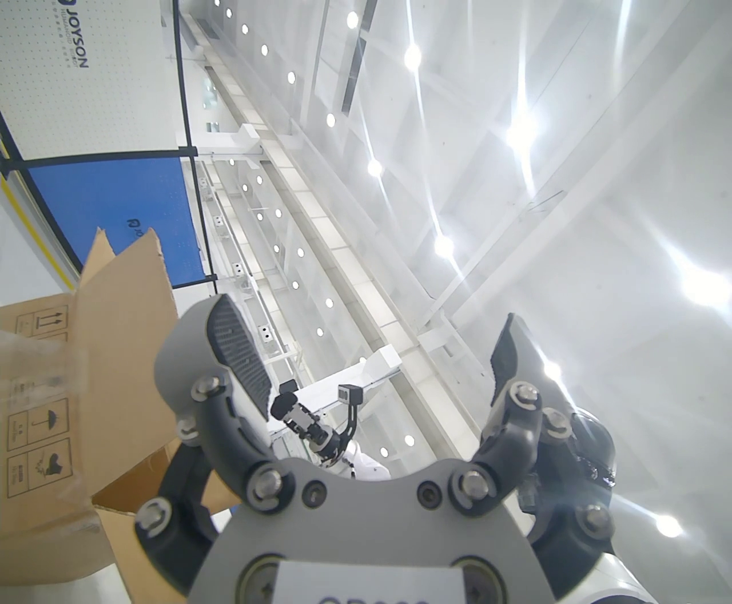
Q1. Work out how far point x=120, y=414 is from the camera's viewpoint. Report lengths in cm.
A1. 20.7 cm.

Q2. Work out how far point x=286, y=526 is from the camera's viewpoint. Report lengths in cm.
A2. 5.5 cm.

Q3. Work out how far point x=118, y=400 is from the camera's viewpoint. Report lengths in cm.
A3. 21.4 cm.

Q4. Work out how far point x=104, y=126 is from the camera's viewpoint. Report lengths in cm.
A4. 165.5 cm.

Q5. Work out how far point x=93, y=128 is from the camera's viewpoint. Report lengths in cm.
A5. 163.0 cm.

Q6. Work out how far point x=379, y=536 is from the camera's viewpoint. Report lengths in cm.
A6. 5.3 cm.

